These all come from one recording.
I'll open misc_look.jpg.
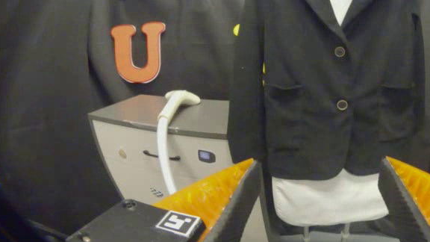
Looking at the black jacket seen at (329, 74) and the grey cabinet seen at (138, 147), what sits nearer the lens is the black jacket.
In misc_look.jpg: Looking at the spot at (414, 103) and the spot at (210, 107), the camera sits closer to the spot at (414, 103).
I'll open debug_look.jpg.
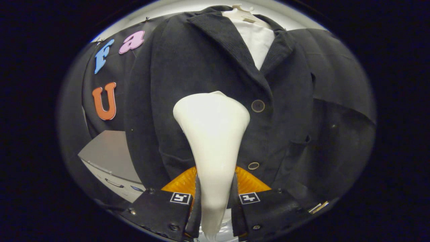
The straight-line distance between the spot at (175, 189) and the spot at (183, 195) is 17 millimeters.
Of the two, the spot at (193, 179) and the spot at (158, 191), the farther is the spot at (193, 179).
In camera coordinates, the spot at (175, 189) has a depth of 76 millimeters.
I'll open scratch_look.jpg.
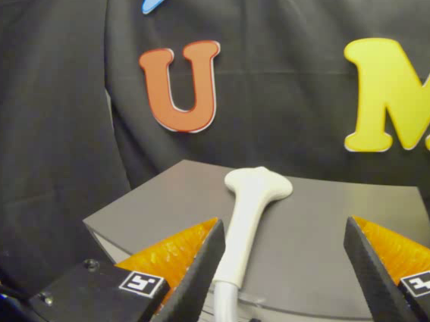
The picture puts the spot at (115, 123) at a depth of 883 millimeters.
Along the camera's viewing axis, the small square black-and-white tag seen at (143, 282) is 81 millimeters out.
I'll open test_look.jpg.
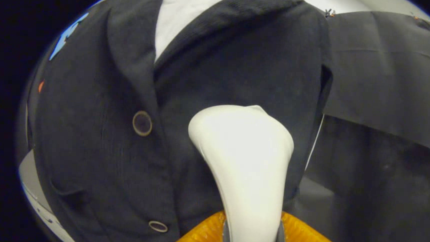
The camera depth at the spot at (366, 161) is 384 millimeters.
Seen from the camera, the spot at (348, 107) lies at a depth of 442 millimeters.
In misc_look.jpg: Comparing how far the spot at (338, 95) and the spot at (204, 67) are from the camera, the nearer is the spot at (338, 95).
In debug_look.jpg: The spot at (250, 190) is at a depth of 77 millimeters.
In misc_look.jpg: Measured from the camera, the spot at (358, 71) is 444 millimeters away.
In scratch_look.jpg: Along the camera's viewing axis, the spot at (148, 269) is 98 millimeters out.
